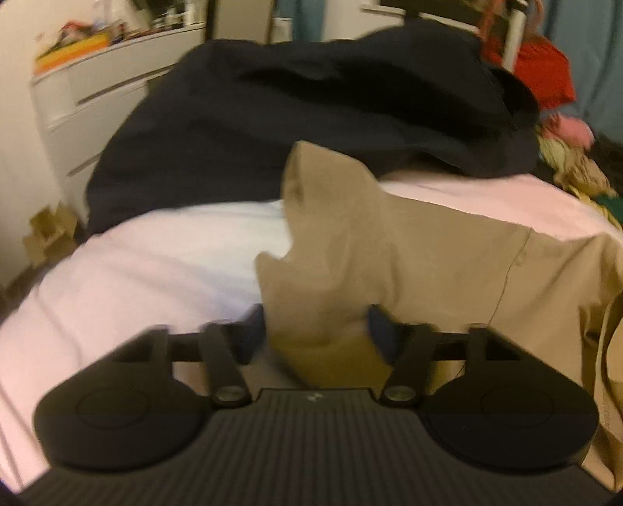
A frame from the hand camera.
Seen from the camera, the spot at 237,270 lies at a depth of 17.4 centimeters.
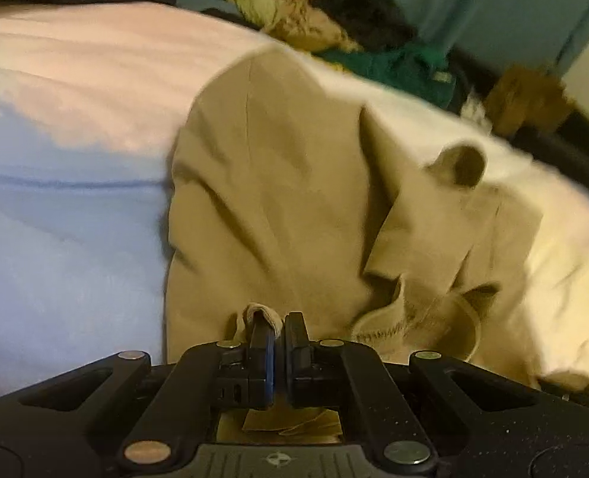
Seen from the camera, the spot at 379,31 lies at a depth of 110.2 centimeters.
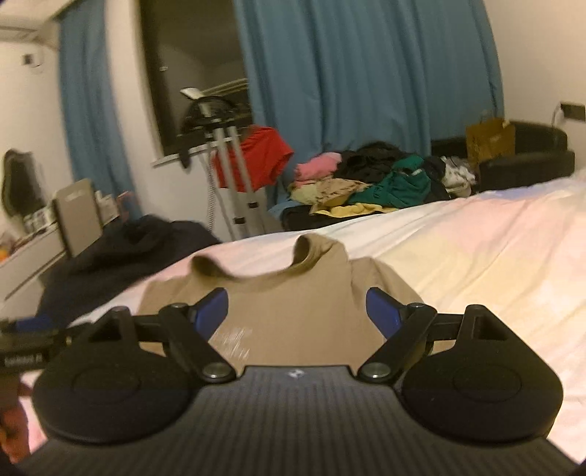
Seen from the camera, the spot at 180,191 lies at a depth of 169.6 centimeters.
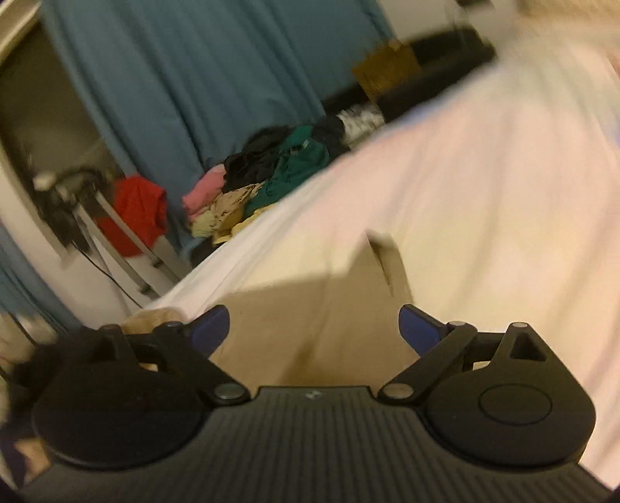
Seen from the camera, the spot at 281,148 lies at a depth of 108.1 centimeters.
